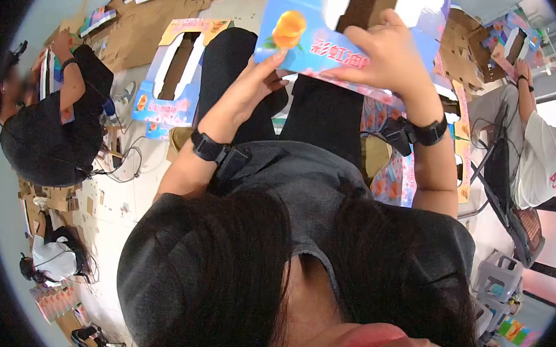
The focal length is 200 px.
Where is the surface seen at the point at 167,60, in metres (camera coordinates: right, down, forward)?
(-0.366, -0.360, 0.499)

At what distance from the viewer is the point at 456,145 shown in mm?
499

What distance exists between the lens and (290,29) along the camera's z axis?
0.649 feet

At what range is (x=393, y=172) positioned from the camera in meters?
0.562

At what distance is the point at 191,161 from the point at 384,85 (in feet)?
0.965

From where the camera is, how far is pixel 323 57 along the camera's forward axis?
0.220m

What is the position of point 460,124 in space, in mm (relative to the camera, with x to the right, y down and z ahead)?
(693, -178, 502)

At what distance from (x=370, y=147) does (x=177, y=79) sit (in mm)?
591

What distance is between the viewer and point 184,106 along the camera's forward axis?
1.637 ft

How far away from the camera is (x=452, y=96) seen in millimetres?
500

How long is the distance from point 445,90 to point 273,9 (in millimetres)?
690

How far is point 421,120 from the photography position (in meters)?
0.203

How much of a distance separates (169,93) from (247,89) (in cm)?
41.0

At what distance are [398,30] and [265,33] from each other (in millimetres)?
164

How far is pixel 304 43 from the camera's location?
21.0 centimetres

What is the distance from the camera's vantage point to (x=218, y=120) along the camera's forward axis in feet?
0.888

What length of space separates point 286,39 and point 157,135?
23.77 inches

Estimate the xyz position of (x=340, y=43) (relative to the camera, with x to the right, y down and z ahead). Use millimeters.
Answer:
(77, -163, 201)
